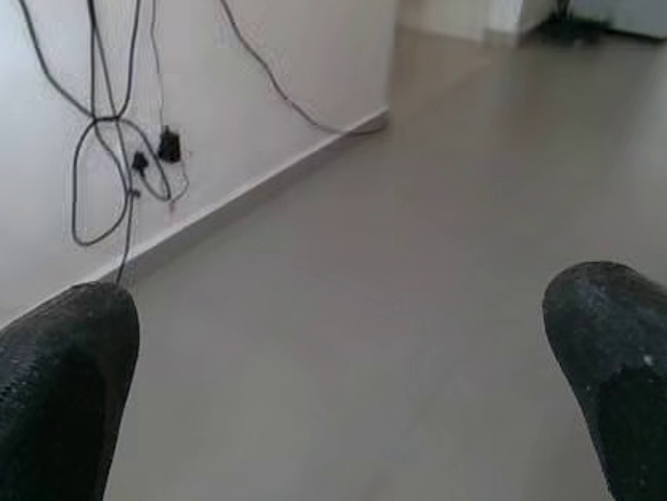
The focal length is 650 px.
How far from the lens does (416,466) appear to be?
0.964m

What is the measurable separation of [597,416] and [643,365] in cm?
1.3

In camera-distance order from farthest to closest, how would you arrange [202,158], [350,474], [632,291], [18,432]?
1. [202,158]
2. [350,474]
3. [632,291]
4. [18,432]

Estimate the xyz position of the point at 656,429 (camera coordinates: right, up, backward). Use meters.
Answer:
(0.036, -0.020, -0.076)

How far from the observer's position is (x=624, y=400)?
0.081m

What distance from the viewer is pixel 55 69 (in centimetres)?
94.1

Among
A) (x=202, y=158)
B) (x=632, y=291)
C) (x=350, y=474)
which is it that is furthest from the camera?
(x=202, y=158)

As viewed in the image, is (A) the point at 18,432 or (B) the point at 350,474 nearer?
(A) the point at 18,432

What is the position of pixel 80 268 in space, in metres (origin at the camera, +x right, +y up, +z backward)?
(-0.448, -0.034, -1.135)

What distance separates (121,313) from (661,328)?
0.069 metres

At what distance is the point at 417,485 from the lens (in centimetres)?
94.2

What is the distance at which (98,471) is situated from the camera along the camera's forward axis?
80 mm

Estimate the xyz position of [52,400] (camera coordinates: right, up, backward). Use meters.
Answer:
(-0.030, -0.016, -0.070)

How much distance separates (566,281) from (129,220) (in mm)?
1167

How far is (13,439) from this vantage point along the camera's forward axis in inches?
2.51

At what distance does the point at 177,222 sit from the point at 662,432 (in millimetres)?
1282

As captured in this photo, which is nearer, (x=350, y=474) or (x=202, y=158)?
(x=350, y=474)

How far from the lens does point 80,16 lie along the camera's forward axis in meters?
0.943

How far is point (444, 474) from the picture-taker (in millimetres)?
959

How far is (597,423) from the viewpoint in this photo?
3.48 inches

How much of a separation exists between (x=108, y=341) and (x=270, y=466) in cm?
91.0

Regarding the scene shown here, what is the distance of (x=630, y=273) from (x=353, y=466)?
2.996 feet

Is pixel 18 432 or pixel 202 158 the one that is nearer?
pixel 18 432
